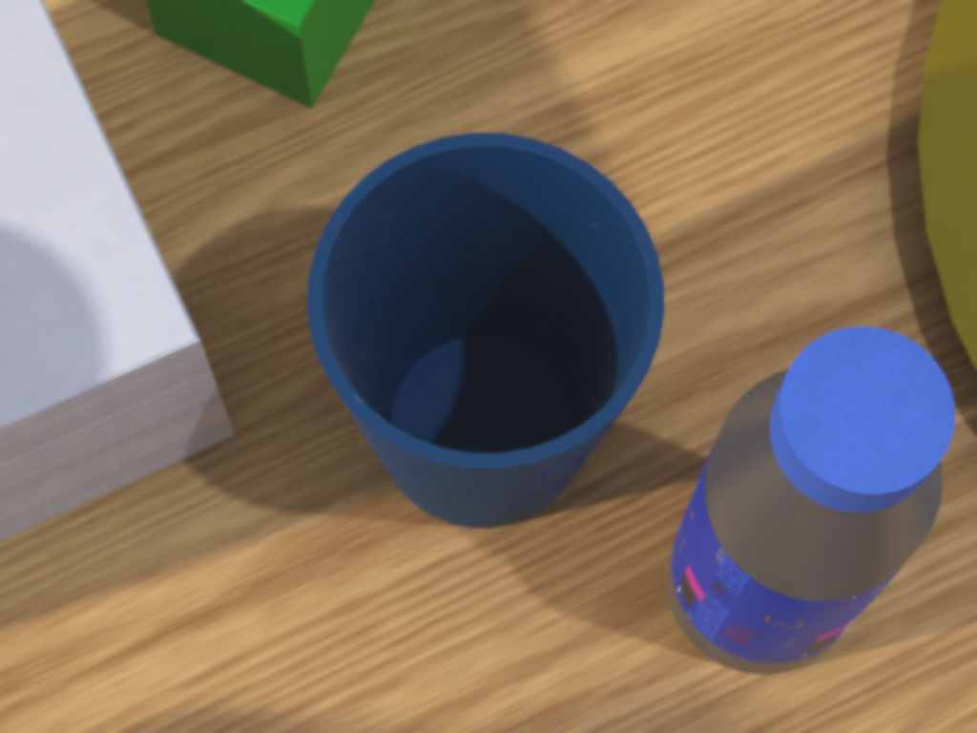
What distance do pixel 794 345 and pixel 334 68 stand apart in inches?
5.26

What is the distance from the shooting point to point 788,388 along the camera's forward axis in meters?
0.363

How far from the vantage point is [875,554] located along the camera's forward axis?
0.388m

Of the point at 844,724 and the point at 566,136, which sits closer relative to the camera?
the point at 844,724

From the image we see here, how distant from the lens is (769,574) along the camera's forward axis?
1.310ft

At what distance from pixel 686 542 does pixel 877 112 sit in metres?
0.142

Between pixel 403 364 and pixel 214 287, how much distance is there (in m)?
0.053

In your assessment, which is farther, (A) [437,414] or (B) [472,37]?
(B) [472,37]

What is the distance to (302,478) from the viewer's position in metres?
0.498

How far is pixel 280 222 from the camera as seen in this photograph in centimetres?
51.8

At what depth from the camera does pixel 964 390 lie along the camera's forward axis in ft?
1.664

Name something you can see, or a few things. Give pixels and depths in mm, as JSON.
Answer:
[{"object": "cup", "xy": [485, 320], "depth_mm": 498}]

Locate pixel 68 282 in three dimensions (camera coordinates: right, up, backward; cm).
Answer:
(-8.7, 1.7, -43.7)

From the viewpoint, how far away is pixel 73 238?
440mm

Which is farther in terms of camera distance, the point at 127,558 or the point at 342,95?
the point at 342,95

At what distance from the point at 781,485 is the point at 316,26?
18.3 centimetres

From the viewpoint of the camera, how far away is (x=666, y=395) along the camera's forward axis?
19.91 inches

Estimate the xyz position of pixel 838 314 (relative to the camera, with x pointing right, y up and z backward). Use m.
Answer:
(0.085, 0.013, -0.513)
